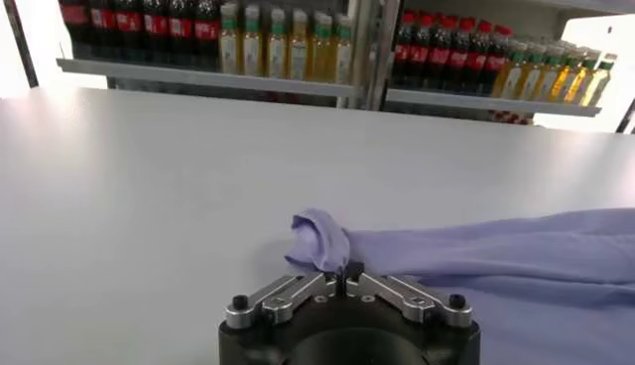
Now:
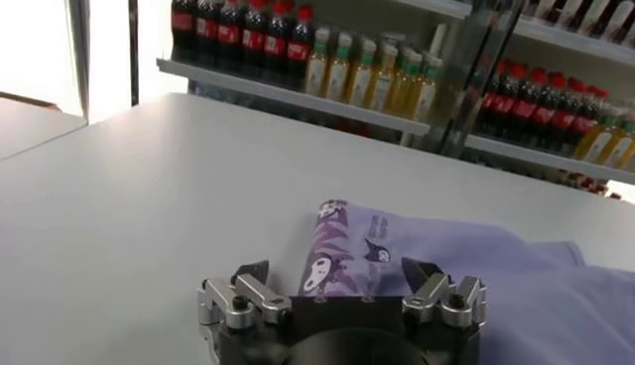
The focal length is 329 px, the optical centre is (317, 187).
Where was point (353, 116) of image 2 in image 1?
[278, 89]
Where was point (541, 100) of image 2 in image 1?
[452, 45]
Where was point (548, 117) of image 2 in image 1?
[462, 61]
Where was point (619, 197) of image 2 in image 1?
[542, 126]
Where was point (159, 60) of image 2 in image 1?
[60, 61]
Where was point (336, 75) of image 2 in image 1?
[251, 50]
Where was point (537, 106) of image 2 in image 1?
[450, 52]
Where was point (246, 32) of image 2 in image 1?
[147, 17]
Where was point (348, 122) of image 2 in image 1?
[277, 96]
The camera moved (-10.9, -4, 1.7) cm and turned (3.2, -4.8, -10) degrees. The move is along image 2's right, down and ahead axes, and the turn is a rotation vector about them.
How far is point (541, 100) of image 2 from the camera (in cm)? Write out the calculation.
In image 1: (452, 45)
Lens distortion: small
Corrected for the turn = (452, 45) rotated by (-3.2, 4.8, 10) degrees = (504, 89)
Parallax in x = 504 - 541 = -37 px
Pixels from centre = 504 - 317 = 187 px
Depth = (focal length · move right - pixels from centre · move ahead) / parallax = (329 · (-10.9) - 187 · 1.7) / (-37) = (-3586.1 - 317.9) / (-37) = -3904 / (-37) = 105.5 cm
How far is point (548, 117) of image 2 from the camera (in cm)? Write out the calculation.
In image 1: (462, 61)
Lens distortion: small
Corrected for the turn = (462, 61) rotated by (-3.2, 4.8, 10) degrees = (512, 107)
Parallax in x = 512 - 548 = -36 px
Pixels from centre = 512 - 317 = 195 px
Depth = (focal length · move right - pixels from centre · move ahead) / parallax = (329 · (-10.9) - 195 · 1.7) / (-36) = (-3586.1 - 331.5) / (-36) = -3917.6 / (-36) = 108.8 cm
